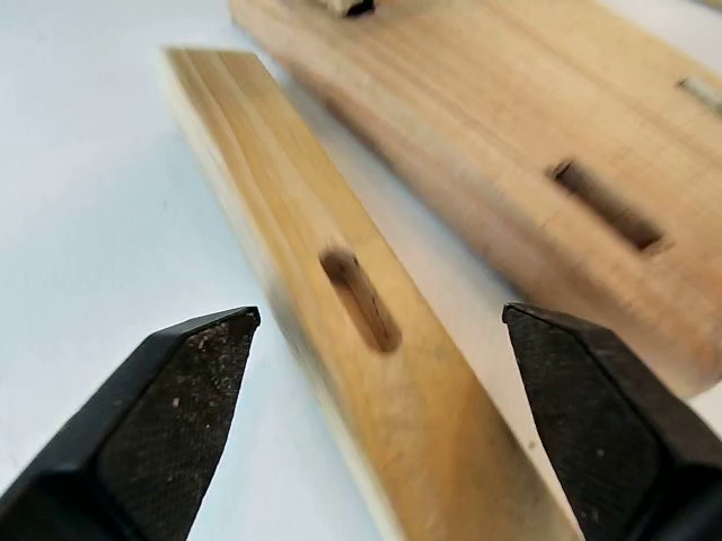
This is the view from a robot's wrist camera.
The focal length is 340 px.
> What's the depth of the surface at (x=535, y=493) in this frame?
roughly 81 millimeters
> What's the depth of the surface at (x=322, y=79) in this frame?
roughly 170 millimeters
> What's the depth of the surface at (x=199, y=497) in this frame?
roughly 69 millimeters
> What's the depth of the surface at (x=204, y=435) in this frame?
roughly 72 millimeters
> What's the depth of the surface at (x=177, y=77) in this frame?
roughly 131 millimeters
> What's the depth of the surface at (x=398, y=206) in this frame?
roughly 157 millimeters
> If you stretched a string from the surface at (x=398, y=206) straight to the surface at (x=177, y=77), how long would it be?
roughly 100 millimeters
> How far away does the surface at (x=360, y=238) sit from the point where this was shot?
roughly 110 millimeters
